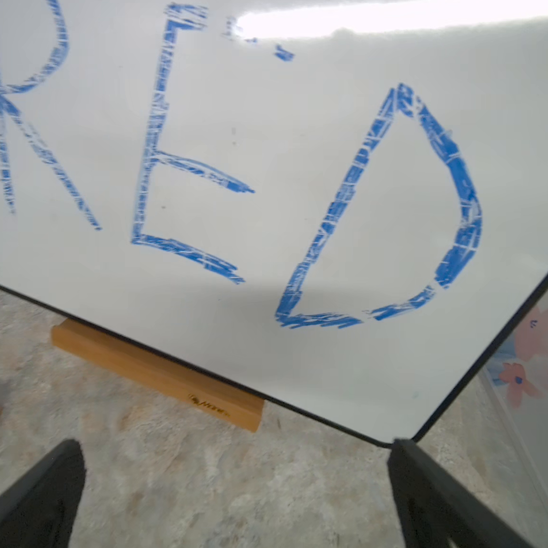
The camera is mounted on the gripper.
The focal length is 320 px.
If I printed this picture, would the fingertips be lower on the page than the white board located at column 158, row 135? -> Yes.
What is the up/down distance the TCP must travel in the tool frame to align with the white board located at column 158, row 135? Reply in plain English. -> The up/down offset of the white board located at column 158, row 135 from the tool axis, in the gripper's frame, is 7.0 cm up.
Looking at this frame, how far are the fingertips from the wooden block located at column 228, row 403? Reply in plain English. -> Right now, the wooden block located at column 228, row 403 is 17.0 cm from the gripper tips.
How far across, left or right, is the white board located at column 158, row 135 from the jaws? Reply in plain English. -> The left/right gap between the gripper fingers and the white board located at column 158, row 135 measures 5.4 cm to the left.
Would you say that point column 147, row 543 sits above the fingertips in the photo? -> No.
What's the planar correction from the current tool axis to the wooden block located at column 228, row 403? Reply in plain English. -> The sideways and vertical offset from the gripper's axis to the wooden block located at column 228, row 403 is 1.2 cm to the left and 11.4 cm down.
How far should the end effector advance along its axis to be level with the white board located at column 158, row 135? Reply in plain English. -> The along-axis distance from the fingertips to the white board located at column 158, row 135 works out to 15.2 cm.
